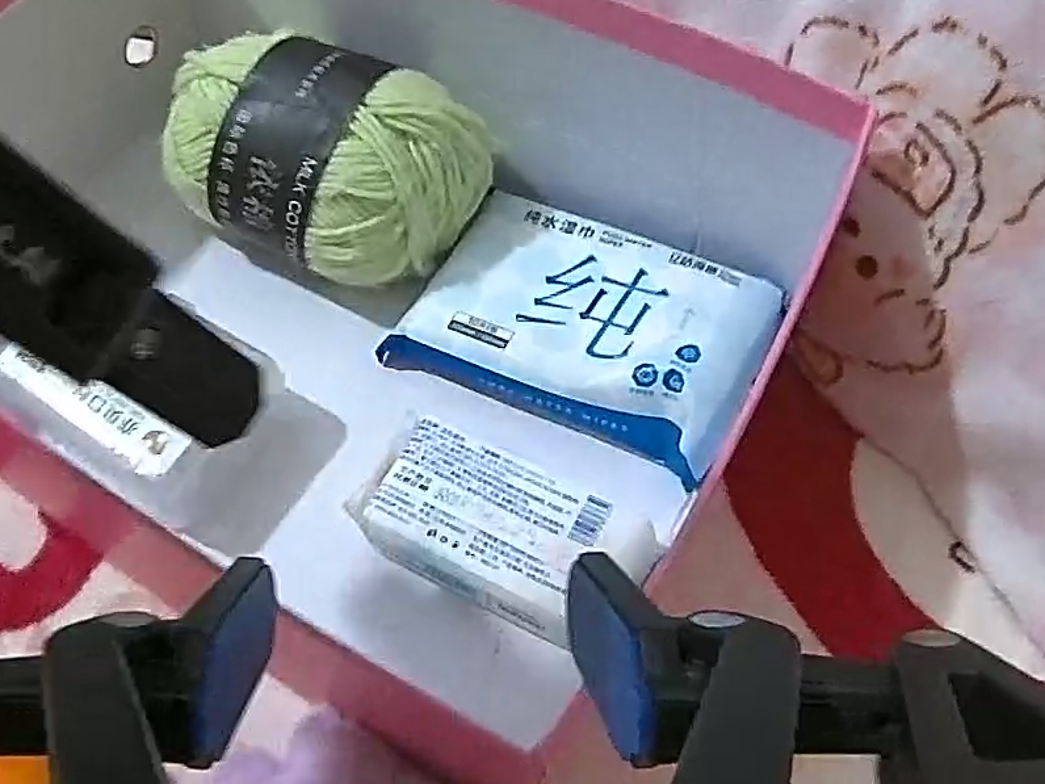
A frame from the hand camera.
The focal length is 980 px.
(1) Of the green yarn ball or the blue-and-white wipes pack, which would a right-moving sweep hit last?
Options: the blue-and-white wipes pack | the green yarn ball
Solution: the blue-and-white wipes pack
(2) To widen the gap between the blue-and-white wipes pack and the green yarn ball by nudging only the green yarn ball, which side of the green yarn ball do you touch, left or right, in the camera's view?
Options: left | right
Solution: right
